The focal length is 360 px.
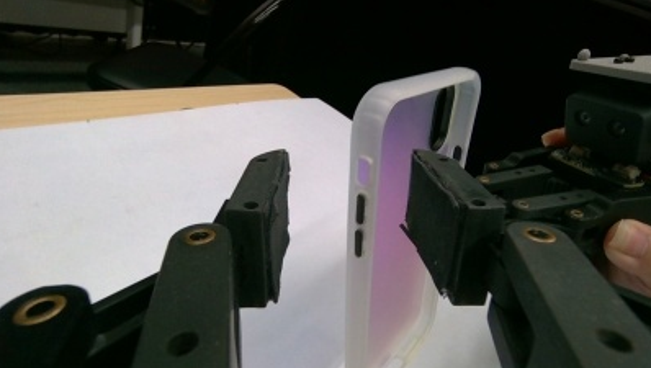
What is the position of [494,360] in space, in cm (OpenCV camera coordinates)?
(15.2, 15.9, 31.8)

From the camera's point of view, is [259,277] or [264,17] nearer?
[259,277]

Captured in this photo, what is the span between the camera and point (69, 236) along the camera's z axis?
0.27 m

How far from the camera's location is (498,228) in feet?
0.26

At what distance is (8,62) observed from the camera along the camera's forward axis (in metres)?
1.49

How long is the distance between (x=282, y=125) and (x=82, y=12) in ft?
4.70

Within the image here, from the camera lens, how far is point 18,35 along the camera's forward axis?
5.524 ft

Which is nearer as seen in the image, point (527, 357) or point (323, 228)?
point (527, 357)

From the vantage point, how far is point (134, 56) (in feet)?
3.32

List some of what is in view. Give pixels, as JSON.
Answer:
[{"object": "case wall", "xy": [393, 229]}]

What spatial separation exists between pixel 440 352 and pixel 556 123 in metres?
0.88

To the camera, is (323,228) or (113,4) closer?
(323,228)

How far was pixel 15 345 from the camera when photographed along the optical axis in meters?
0.05

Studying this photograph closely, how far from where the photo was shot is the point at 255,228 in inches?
3.10

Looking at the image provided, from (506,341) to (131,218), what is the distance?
30.4 centimetres

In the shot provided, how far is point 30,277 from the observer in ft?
0.76

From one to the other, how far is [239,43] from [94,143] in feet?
1.64

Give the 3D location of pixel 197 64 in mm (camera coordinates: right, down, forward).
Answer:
(-403, -375, 1109)
